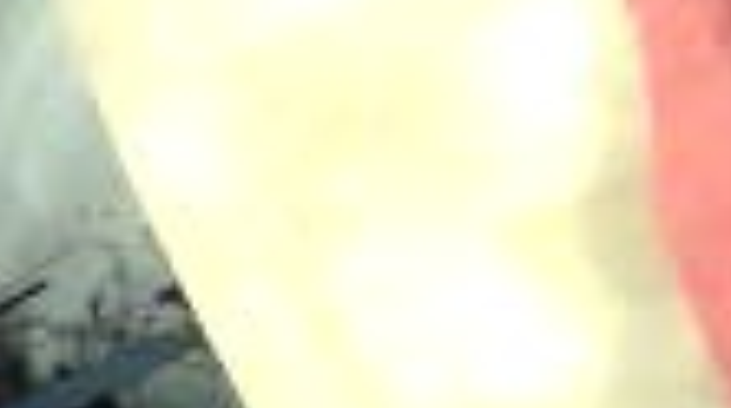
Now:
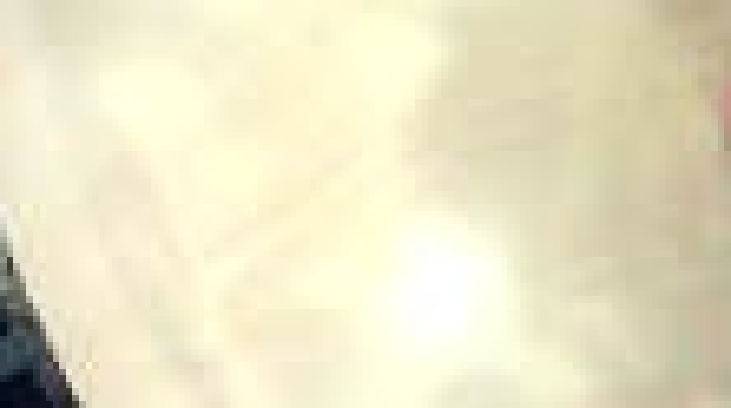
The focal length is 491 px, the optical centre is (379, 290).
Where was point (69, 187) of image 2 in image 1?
[200, 160]
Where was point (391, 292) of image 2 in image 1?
[394, 181]
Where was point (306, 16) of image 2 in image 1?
[333, 42]
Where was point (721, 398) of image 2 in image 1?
[590, 208]
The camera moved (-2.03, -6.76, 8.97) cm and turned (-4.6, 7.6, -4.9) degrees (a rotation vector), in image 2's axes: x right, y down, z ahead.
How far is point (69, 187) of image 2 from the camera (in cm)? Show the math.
Match in image 1: (200, 160)
Lens distortion: too large to triangulate
Estimated depth ≈ 14.9 cm
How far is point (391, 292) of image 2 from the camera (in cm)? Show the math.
Match in image 1: (394, 181)
Lens distortion: small
Without the rotation = (394, 181) rotated by (4.6, -7.6, 4.9) degrees = (340, 137)
Shift in y = 137 - 292 = -155 px
Pixels from centre = 137 - 290 = -153 px
Depth = (focal length × move down - pixels from centre × move ahead) / shift = (491 × (-6.76) - (-153) × 8.97) / (-155) = (-3319.16 - (-1372.41)) / (-155) = -1946.75 / (-155) = 12.6 cm
